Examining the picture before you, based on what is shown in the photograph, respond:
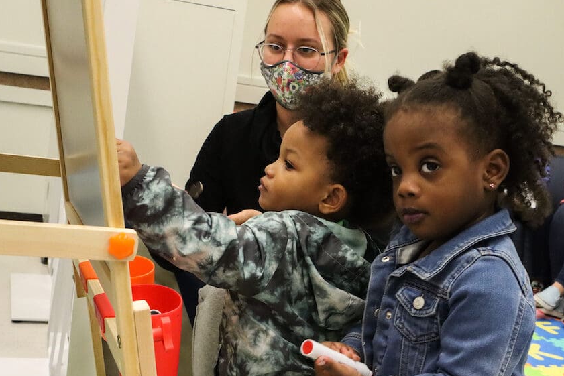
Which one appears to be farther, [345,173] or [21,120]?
[21,120]

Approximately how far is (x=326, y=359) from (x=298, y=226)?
19 cm

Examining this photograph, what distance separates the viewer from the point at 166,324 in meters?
0.83

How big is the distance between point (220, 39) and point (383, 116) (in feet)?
3.74

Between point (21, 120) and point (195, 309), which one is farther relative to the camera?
point (21, 120)

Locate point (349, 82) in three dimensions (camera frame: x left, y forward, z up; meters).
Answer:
(-0.12, 1.05, 0.18)

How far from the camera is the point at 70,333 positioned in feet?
4.42

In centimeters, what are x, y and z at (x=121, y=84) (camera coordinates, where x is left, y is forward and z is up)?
(36, 135, 23)

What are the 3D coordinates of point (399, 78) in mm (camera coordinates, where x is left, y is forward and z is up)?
(-181, 928, 168)

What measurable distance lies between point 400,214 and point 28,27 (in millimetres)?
2548

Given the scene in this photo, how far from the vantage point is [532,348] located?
2.41 meters

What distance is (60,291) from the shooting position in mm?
1630

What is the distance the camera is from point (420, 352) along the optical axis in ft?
2.57

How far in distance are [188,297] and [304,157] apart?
1.87 feet

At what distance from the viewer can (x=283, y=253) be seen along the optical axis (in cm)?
83

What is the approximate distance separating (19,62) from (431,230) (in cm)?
256

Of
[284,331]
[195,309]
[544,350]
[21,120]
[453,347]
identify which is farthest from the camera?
[21,120]

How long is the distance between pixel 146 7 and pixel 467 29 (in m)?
2.08

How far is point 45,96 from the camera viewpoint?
2.94 meters

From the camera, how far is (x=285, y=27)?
56.9 inches

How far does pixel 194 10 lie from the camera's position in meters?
1.95

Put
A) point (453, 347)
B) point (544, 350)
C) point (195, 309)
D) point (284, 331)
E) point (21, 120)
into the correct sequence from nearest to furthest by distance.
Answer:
point (453, 347), point (284, 331), point (195, 309), point (544, 350), point (21, 120)

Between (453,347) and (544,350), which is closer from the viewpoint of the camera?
(453,347)
